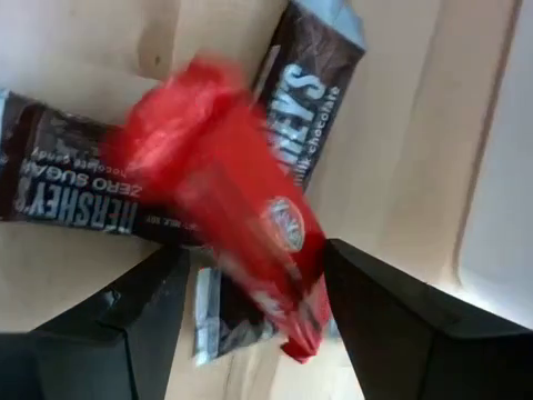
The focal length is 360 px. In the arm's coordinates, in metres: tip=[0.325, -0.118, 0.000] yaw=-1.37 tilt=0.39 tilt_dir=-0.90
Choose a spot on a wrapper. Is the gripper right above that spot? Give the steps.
Wrapper: pixel (292, 300)
Going straight down, the gripper lands at: (263, 258)
Error right in the image ≈ 0.002 m
Error up in the image ≈ -0.007 m
Image right, in the arm's axes = (cos(yaw), sin(yaw)) = (cos(-1.37), sin(-1.37)) = (0.199, -0.980)
Image up, in the arm's axes = (-sin(yaw), cos(yaw)) = (0.980, 0.199)
Move = error right · image right + error up · image up = 0.002 · (0.199, -0.980) + (-0.007) · (0.980, 0.199) = (-0.006, -0.003) m
New position = tip + move = (0.325, -0.118) + (-0.006, -0.003) = (0.319, -0.121) m
Length of the move = √((-0.006)² + (-0.003)²) = 0.007 m
Lined up (within 0.02 m)? 0.007 < 0.02, so yes
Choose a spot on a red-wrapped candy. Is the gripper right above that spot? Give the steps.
Red-wrapped candy: pixel (231, 190)
Going straight down, the gripper lands at: (263, 258)
Error right in the image ≈ -0.017 m
Error up in the image ≈ 0.024 m
Image right, in the arm's axes = (cos(yaw), sin(yaw)) = (cos(-1.37), sin(-1.37)) = (0.199, -0.980)
Image up, in the arm's axes = (-sin(yaw), cos(yaw)) = (0.980, 0.199)
Move = error right · image right + error up · image up = -0.017 · (0.199, -0.980) + 0.024 · (0.980, 0.199) = (0.020, 0.021) m
New position = tip + move = (0.325, -0.118) + (0.020, 0.021) = (0.345, -0.097) m
Length of the move = √(0.020² + 0.021²) = 0.029 m
Lined up (within 0.02 m)? 0.029 ≥ 0.02, so no
